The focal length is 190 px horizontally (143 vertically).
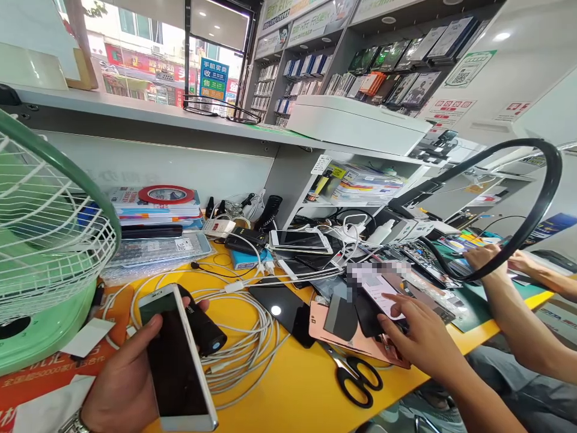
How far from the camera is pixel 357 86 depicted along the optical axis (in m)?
1.772

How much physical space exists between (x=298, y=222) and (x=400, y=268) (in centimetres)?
32.2

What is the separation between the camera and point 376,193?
1.834 ft

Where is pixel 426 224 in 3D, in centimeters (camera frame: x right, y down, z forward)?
(45.3, 3.5, 71.8)

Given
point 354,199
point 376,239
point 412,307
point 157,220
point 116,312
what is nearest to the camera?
point 116,312

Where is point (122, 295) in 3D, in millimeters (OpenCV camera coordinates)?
(-286, 181, 294)

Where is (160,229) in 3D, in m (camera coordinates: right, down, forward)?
(-0.313, 0.043, 0.429)

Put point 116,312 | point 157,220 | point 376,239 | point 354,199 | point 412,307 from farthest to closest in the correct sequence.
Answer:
point 376,239 > point 354,199 > point 157,220 > point 412,307 > point 116,312

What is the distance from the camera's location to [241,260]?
40.9 cm

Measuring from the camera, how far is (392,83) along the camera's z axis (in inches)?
59.32

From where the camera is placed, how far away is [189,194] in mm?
442

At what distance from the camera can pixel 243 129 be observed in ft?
0.925

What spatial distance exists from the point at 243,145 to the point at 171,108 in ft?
0.610

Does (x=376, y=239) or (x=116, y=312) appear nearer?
(x=116, y=312)

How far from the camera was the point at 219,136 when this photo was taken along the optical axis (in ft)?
1.383

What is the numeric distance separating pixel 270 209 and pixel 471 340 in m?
0.574

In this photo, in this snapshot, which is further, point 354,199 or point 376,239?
point 376,239

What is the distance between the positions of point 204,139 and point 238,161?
10.8 cm

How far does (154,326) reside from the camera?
17.9 cm

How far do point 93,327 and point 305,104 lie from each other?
1.935ft

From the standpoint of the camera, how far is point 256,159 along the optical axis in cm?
51.9

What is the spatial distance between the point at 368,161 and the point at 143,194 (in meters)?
0.600

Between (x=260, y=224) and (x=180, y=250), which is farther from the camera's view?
(x=260, y=224)
